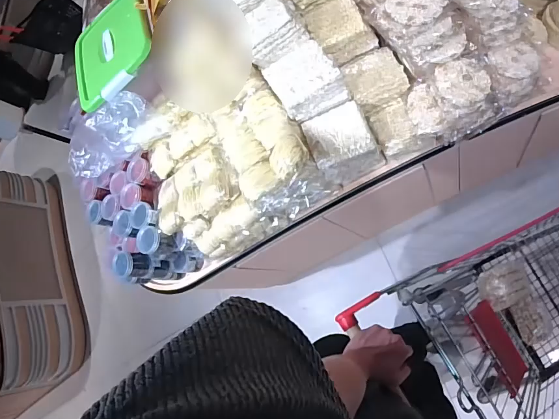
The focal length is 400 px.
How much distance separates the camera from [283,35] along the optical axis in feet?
2.37

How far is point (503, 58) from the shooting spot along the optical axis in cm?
71.1

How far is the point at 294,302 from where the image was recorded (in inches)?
64.56

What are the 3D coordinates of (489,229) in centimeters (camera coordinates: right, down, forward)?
(84.7, 6.1, 147.0)

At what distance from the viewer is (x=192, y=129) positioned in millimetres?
907

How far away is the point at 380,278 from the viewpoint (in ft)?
4.99

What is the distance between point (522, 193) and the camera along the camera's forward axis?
136.9 cm

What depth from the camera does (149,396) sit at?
197mm

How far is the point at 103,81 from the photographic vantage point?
0.88 m

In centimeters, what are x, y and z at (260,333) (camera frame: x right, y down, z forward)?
(-1.7, 9.6, 30.5)

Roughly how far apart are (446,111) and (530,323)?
60.0 centimetres

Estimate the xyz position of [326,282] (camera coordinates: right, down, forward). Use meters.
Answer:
(0.192, 0.300, 1.626)

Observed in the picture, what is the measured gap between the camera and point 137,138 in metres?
0.92

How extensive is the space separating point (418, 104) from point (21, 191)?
8.438 feet

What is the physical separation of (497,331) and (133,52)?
1134 mm
